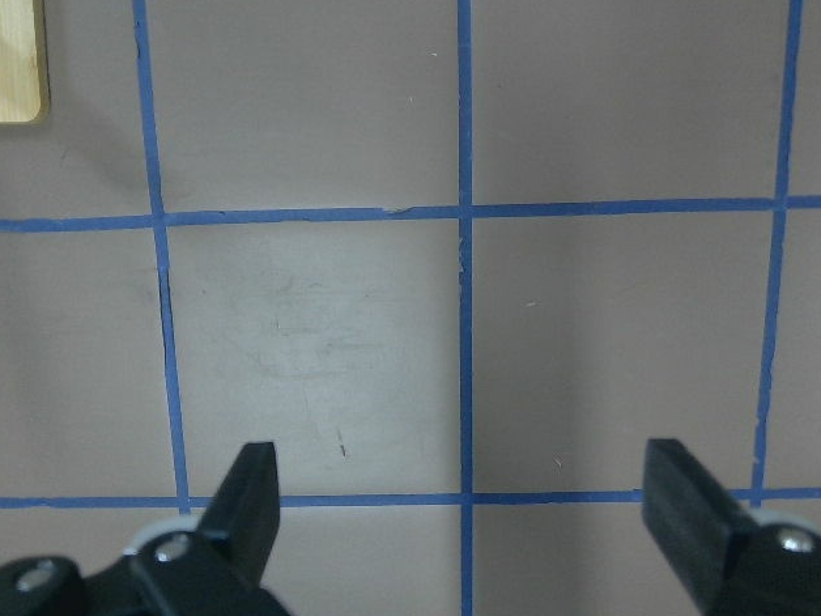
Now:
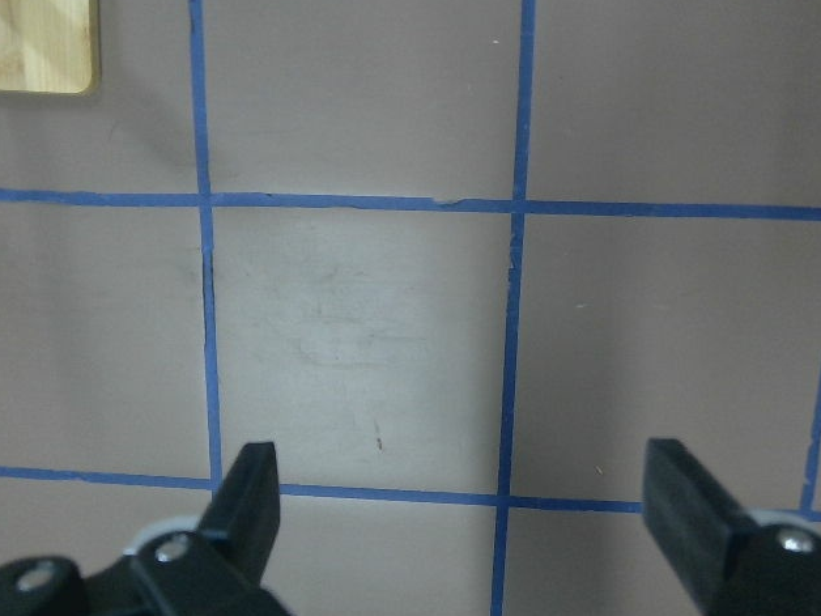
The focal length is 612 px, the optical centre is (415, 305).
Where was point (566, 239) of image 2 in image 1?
[512, 241]
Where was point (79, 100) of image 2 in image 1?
[29, 128]
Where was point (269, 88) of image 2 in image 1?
[217, 108]
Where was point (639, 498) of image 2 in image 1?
[598, 488]
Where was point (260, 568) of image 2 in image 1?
on the gripper
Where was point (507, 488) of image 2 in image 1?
[470, 486]
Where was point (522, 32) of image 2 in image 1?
[457, 45]
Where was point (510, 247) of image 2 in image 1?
[459, 252]
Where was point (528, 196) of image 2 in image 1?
[474, 201]
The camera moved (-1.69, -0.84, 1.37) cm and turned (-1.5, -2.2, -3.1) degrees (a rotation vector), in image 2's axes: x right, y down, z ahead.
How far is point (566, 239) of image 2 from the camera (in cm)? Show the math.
In image 1: (512, 241)
Lens distortion: small
Corrected for the turn = (512, 241) rotated by (1.5, 2.2, 3.1) degrees = (540, 230)
Parallax in x = 540 - 566 = -26 px
Pixels from centre = 540 - 415 = 125 px
Depth = (focal length * move right - pixels from centre * move ahead) / parallax = (612 * (-1.69) - 125 * 1.37) / (-26) = (-1034.28 - 171.25) / (-26) = -1205.53 / (-26) = 46.4 cm
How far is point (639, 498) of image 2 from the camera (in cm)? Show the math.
In image 1: (598, 488)
Lens distortion: small
Corrected for the turn = (598, 488) rotated by (1.5, 2.2, 3.1) degrees = (613, 483)
Parallax in x = 613 - 639 = -26 px
Pixels from centre = 613 - 415 = 198 px
Depth = (focal length * move right - pixels from centre * move ahead) / parallax = (612 * (-1.69) - 198 * 1.37) / (-26) = (-1034.28 - 271.26) / (-26) = -1305.54 / (-26) = 50.2 cm
